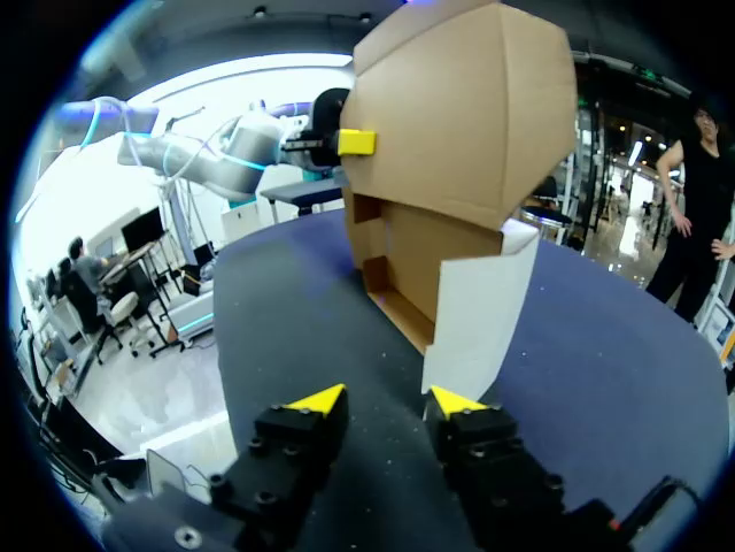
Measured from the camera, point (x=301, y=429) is 6.7 centimeters away.
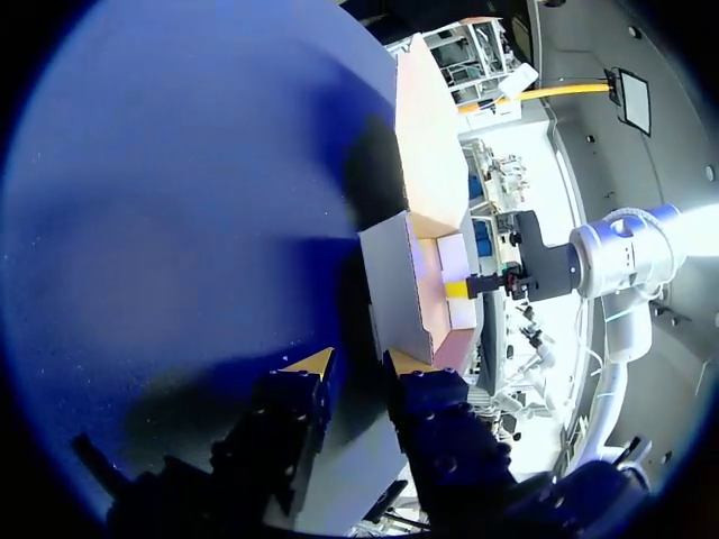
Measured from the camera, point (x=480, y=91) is 263.4 centimeters away.
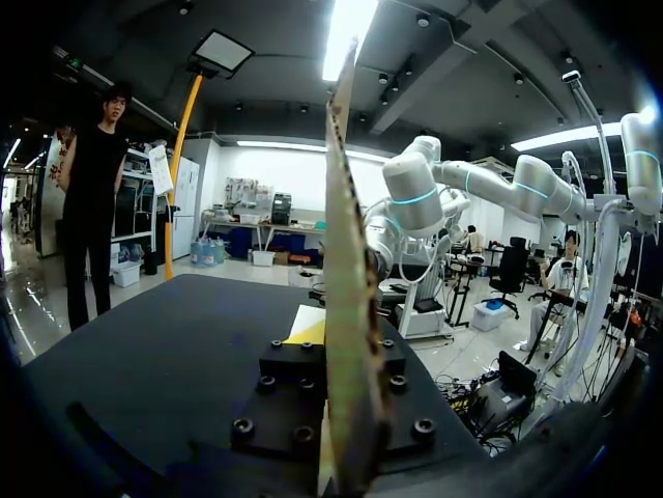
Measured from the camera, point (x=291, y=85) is 312.7 centimeters away.
